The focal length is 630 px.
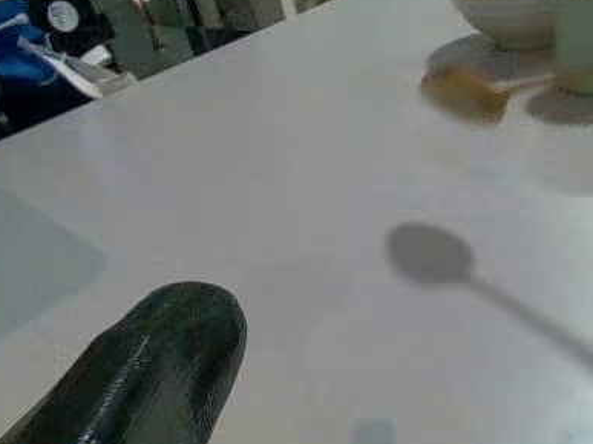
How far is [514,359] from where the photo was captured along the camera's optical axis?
25.7 centimetres

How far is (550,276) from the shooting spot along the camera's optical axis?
29.4 cm

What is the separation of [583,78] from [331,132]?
0.641 ft

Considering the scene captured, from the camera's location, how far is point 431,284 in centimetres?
31.2

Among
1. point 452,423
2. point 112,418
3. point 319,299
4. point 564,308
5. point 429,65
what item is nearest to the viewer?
point 112,418

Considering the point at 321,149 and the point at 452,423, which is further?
the point at 321,149

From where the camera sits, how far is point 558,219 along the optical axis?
13.07 inches

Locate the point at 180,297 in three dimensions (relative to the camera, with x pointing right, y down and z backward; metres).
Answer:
(-0.017, 0.011, -0.093)

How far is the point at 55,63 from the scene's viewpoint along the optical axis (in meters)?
0.80

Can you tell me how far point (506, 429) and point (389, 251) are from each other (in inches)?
5.34

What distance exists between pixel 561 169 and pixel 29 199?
0.41 meters

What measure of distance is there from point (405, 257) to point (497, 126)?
0.540ft

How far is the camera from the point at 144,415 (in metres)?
0.07

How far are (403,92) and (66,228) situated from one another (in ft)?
0.96

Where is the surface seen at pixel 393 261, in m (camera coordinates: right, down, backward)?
(0.053, 0.021, -0.337)

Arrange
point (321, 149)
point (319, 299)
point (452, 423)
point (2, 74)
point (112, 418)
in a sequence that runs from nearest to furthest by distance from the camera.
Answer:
1. point (112, 418)
2. point (452, 423)
3. point (319, 299)
4. point (321, 149)
5. point (2, 74)

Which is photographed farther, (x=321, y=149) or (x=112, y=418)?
(x=321, y=149)

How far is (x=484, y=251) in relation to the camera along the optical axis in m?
0.32

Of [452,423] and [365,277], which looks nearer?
[452,423]

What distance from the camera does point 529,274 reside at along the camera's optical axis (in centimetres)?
29.9

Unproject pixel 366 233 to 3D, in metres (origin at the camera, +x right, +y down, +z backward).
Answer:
(0.042, 0.007, -0.366)

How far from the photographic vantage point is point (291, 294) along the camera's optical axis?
0.33 m

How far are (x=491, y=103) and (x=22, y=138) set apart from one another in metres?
0.49
